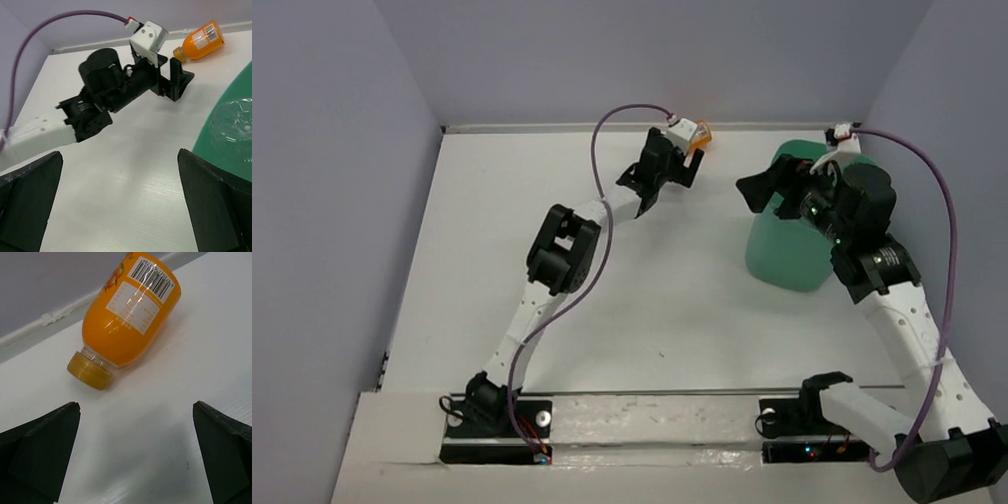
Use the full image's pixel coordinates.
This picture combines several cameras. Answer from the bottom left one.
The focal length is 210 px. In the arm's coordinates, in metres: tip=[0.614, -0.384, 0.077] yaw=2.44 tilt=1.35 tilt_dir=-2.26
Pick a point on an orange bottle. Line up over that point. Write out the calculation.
Orange bottle: at (131, 310)
Spot straight below the gripper: (141, 422)
Offset right in the image ≈ -0.001 m
Offset up in the image ≈ 0.070 m
Image right, in the arm's axes = (cos(yaw), sin(yaw)) = (cos(2.44), sin(2.44)) = (-0.764, 0.645)
Image up, in the arm's axes = (-sin(yaw), cos(yaw)) = (-0.645, -0.764)
Move = offset right · image right + offset up · image up = -0.001 · (-0.764, 0.645) + 0.070 · (-0.645, -0.764) = (-0.044, -0.054) m
Goal = tip + move = (0.614, -0.384) + (-0.044, -0.054) = (0.570, -0.438) m
Length of the move = √((-0.044)² + (-0.054)²) = 0.070 m
Lined up before the move (within 0.02 m)? 0.070 ≥ 0.02, so no
